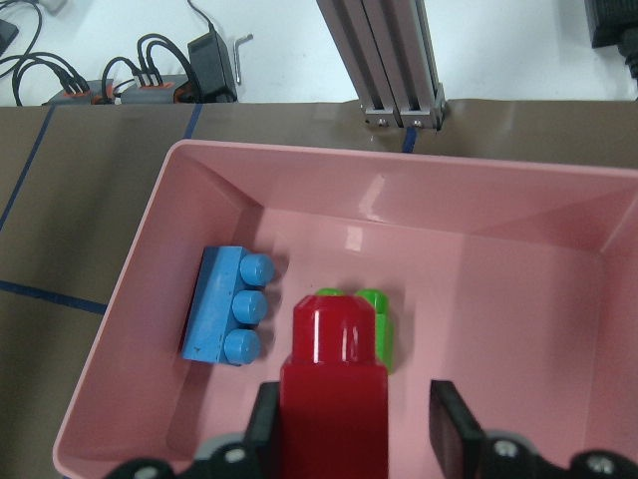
How far should the hand move laterally to line up with the light-blue block near (229, 306)?
[A] 8.6 centimeters left
[B] 8.6 centimeters right

[A] 8.6 centimeters left

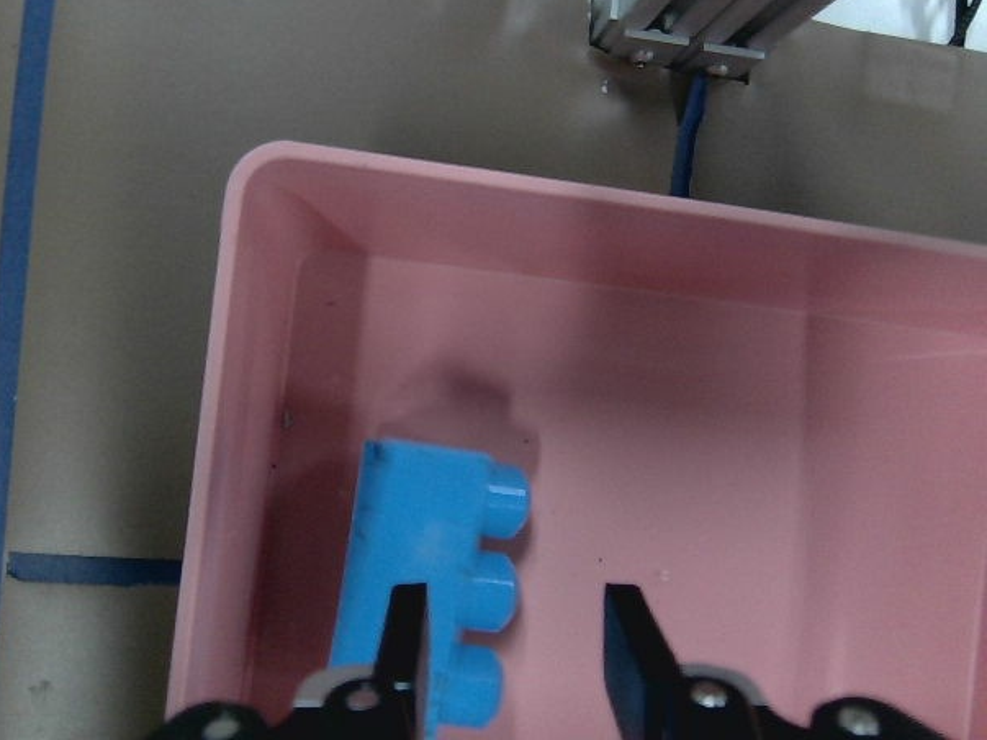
How far should the hand move laterally to line up with the light-blue block near (428, 501)?
[A] 2.6 centimeters right
[B] 2.6 centimeters left

[B] 2.6 centimeters left

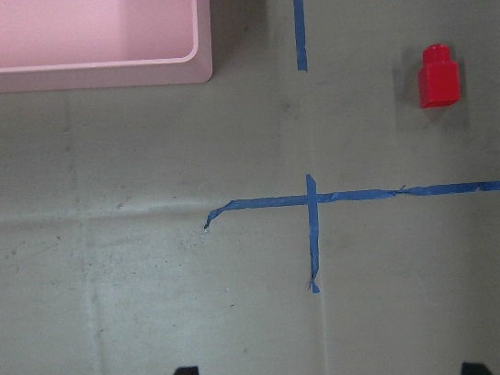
How far should the hand move laterally to line up with the red block near (439, 73)?
[A] 12.7 centimeters right
[B] 12.7 centimeters left

[A] 12.7 centimeters right

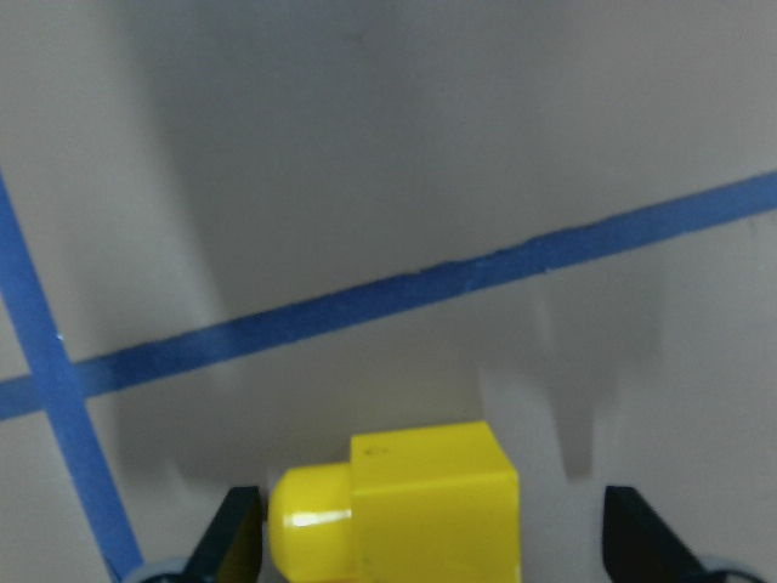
How far should the hand move laterally to line up with the yellow block near (421, 504), in cm?

0.5 centimeters left

